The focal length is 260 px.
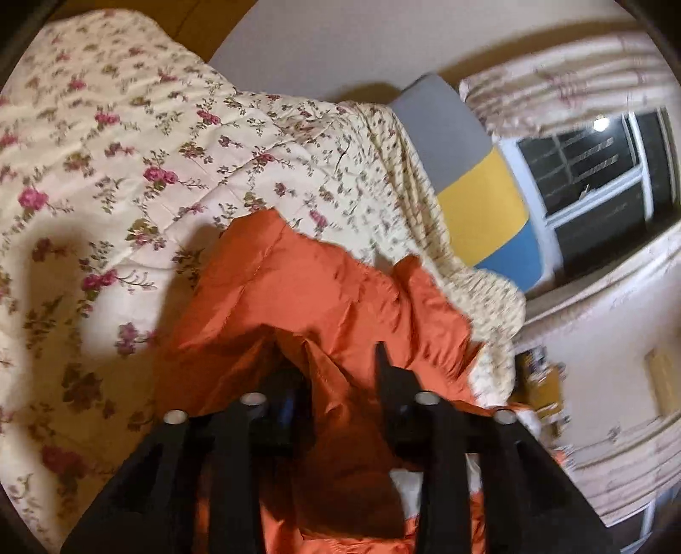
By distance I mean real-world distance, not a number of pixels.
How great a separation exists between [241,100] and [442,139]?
0.778 meters

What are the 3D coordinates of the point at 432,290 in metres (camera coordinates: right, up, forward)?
(0.117, -0.006, 0.324)

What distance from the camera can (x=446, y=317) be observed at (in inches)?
12.51

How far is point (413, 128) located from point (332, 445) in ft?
3.149

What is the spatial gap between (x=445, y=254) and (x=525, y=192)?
30.32 inches

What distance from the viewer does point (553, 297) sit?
1.249 meters

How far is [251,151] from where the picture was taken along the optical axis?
24.2 cm

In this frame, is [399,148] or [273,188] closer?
[273,188]

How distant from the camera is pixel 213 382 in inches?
4.23

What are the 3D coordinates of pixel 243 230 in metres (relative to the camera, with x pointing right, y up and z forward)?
(-0.057, 0.032, 0.145)

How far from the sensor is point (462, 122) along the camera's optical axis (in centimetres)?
75.6

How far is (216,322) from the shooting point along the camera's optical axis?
0.387ft

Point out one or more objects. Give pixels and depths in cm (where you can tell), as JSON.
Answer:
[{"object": "jacket", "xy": [324, 298], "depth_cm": 17.3}, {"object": "flowered quilt", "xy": [128, 171], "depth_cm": 13.5}, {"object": "dark window", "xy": [596, 171]}]

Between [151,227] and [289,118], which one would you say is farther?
[289,118]

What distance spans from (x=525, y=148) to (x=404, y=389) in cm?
163.8

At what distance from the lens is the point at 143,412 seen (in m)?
0.099

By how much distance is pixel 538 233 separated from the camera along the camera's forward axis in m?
1.228

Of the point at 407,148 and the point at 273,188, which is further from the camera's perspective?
the point at 407,148
